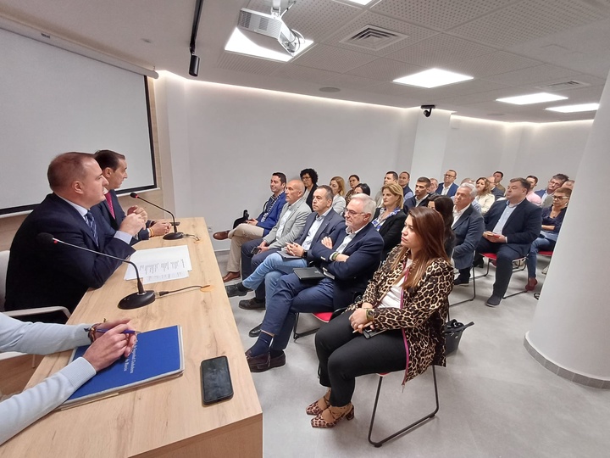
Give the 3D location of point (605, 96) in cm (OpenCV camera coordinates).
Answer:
(193, -85, 172)

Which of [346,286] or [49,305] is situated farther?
[346,286]

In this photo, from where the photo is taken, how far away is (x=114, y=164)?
2.02 metres

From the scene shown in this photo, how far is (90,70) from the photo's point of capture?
8.36 feet

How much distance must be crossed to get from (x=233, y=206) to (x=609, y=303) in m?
4.28

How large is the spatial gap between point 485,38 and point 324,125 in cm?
296

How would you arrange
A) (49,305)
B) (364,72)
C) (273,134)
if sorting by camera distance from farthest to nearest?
1. (273,134)
2. (364,72)
3. (49,305)

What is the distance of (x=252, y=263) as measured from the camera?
275 cm

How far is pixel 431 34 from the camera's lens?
1.99 m

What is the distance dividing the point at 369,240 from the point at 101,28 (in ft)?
8.69

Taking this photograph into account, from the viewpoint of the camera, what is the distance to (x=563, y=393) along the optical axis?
1.83 meters

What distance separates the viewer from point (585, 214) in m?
1.79

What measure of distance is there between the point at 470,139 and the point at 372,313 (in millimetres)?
6609

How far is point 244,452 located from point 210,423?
0.15 m

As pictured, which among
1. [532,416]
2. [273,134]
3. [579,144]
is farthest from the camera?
[579,144]

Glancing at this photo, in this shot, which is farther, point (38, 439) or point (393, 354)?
point (393, 354)

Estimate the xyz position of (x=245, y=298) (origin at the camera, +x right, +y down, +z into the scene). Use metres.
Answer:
(-0.65, 0.75, 2.90)

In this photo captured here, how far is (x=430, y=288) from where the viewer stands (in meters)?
1.34

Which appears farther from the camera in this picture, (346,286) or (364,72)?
(364,72)

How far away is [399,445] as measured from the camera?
1450 mm

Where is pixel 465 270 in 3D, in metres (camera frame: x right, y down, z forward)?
(2.01, 0.53, 3.37)

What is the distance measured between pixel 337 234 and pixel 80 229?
170 centimetres

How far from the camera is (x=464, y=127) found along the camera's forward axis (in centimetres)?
622
